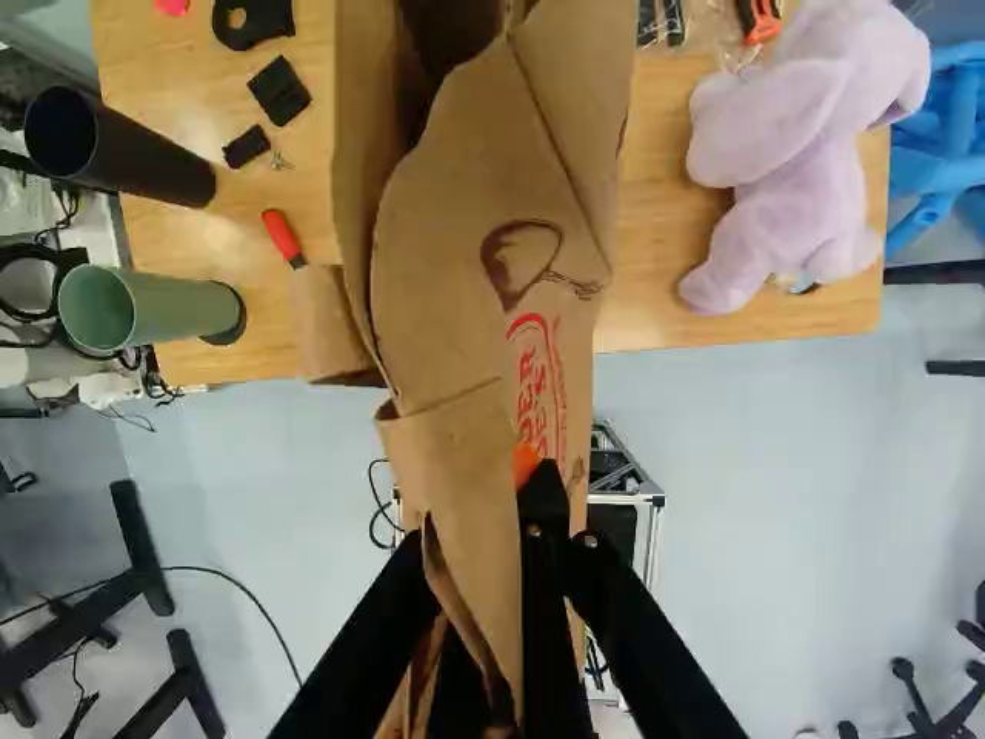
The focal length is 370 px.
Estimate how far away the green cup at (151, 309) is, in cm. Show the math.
Real size ≈ 7.4 cm
Edges: (151, 274), (151, 342)
Apparent size = 342 − 274 = 68 px
Depth = focal length × real size / apparent size = 370 × 7.4 / 68 = 40.3 cm
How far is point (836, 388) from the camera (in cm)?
119.5
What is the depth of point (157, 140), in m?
0.412
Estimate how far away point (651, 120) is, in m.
0.469
